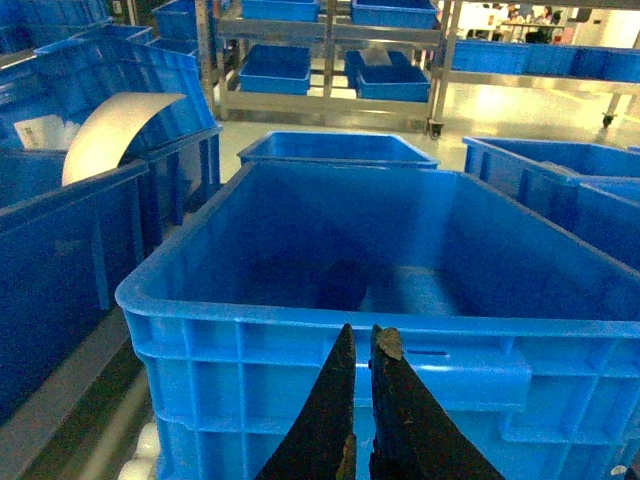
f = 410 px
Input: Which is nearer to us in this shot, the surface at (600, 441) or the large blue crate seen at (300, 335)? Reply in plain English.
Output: Between the surface at (600, 441) and the large blue crate seen at (300, 335), the lens is nearest to the large blue crate seen at (300, 335).
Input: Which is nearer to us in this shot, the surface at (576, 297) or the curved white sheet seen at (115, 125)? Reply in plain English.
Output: Between the surface at (576, 297) and the curved white sheet seen at (115, 125), the lens is nearest to the surface at (576, 297).
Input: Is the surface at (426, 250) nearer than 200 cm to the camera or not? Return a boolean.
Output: true
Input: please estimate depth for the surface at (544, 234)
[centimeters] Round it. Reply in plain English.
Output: Seen from the camera, the surface at (544, 234) lies at a depth of 36 cm.
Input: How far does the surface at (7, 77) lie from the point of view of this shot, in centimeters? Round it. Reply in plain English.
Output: From the viewpoint of this photo, the surface at (7, 77) is 56 cm away.
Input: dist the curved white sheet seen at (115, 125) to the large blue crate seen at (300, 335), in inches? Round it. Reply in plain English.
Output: The distance of the curved white sheet seen at (115, 125) from the large blue crate seen at (300, 335) is about 18 in.
